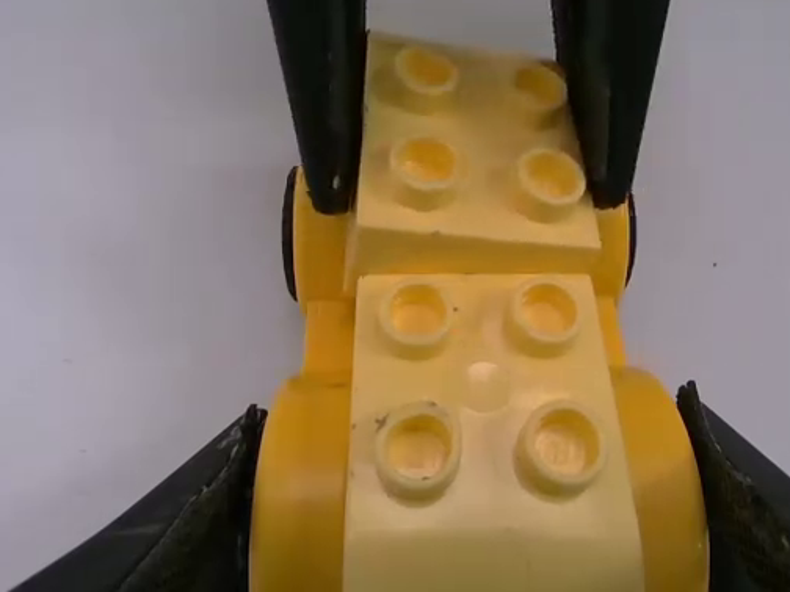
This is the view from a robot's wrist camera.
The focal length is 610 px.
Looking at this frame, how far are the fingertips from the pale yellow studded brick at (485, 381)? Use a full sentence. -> The pale yellow studded brick at (485, 381) lies roughly 2.5 centimeters from the fingertips.
